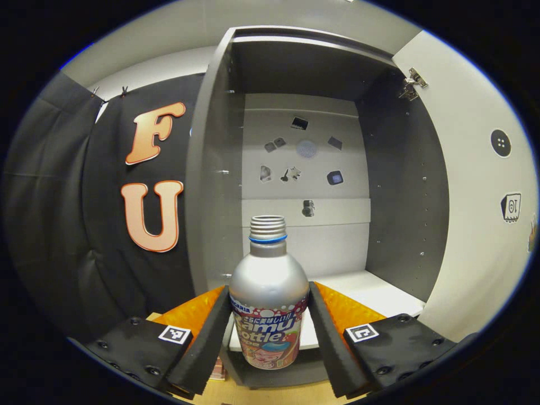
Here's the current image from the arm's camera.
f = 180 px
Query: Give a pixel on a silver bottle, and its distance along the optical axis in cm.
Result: (268,306), 10.0 centimetres
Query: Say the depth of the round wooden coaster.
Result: I don't see a round wooden coaster.
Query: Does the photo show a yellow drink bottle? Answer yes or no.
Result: no
